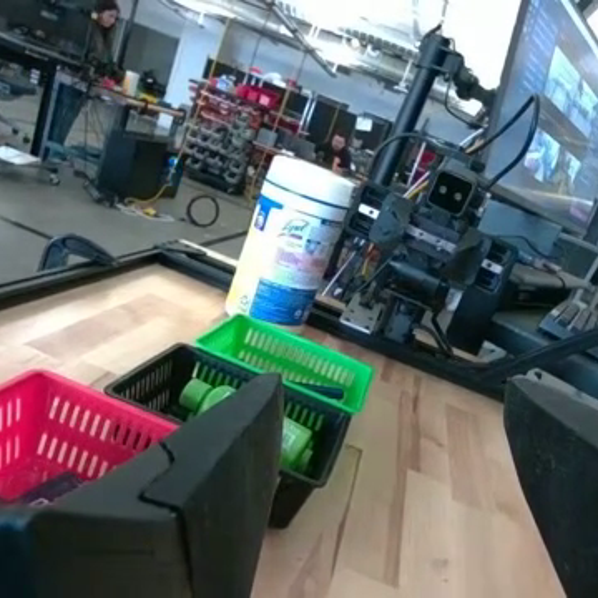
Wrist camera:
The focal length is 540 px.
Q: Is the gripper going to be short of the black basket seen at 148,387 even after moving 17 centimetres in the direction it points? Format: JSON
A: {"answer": true}
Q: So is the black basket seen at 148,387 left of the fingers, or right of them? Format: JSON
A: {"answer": "left"}
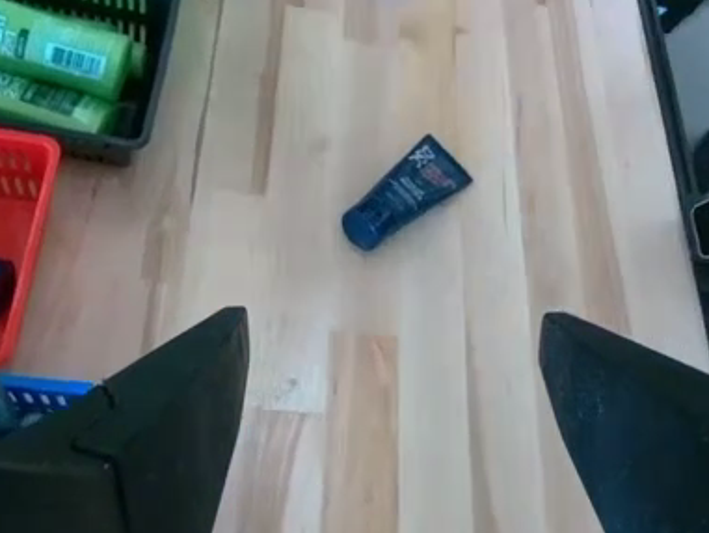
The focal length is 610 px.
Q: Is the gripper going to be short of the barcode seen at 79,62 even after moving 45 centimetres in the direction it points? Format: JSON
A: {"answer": false}
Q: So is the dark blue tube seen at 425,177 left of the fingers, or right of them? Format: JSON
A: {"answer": "right"}
